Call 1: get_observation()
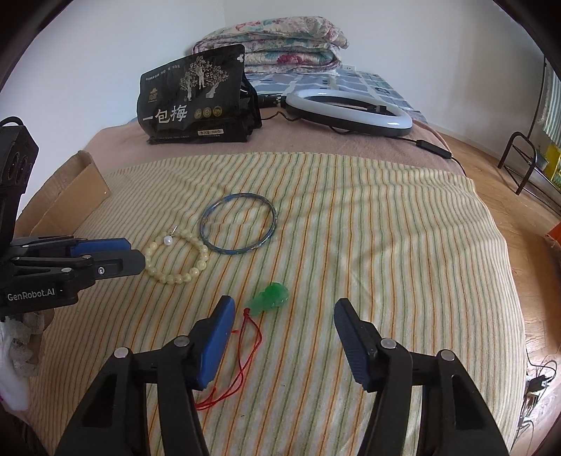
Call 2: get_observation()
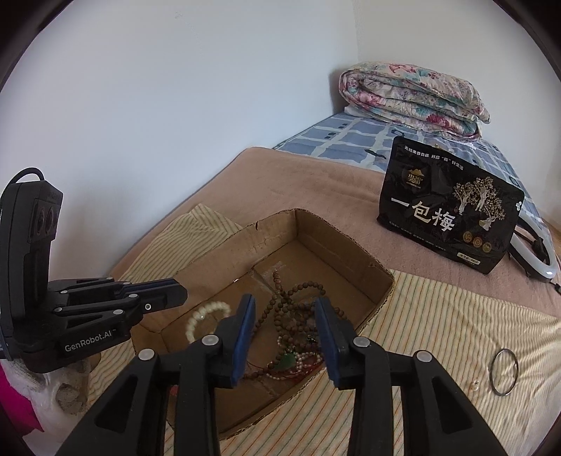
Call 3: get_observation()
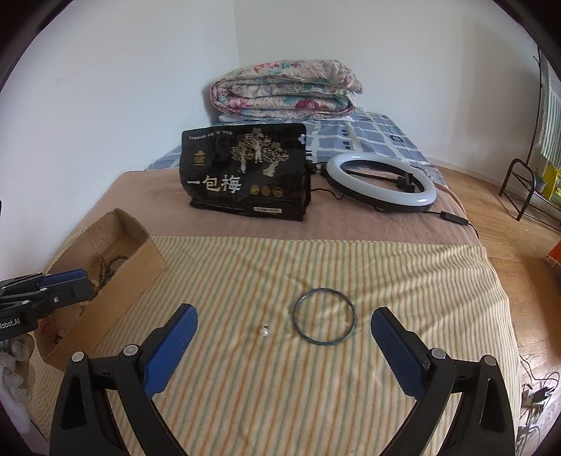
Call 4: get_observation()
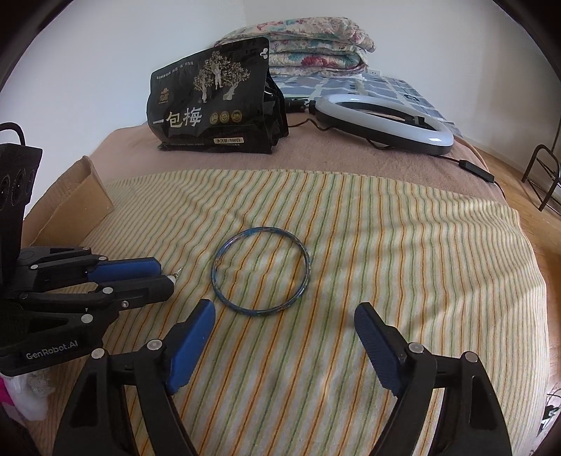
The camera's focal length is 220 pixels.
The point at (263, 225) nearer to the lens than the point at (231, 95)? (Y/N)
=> Y
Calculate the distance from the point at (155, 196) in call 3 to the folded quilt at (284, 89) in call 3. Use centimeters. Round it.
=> 80
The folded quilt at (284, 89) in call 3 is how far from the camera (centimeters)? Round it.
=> 84
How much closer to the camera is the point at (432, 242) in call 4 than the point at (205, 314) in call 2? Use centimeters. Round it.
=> 11
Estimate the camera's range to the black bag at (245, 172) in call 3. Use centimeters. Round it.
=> 33
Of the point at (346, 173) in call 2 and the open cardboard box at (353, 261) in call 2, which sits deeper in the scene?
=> point at (346, 173) in call 2
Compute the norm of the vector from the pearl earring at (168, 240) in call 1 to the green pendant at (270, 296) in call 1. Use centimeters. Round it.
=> 11
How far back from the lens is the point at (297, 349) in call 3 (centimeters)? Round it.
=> 20
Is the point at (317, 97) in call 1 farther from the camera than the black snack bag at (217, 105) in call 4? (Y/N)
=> Y
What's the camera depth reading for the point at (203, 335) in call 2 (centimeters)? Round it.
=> 23
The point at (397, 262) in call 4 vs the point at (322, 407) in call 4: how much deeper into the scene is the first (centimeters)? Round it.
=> 5
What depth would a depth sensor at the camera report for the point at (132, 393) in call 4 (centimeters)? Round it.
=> 9
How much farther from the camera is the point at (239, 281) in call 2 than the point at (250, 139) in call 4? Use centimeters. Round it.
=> 4
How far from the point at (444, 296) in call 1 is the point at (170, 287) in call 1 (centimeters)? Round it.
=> 22
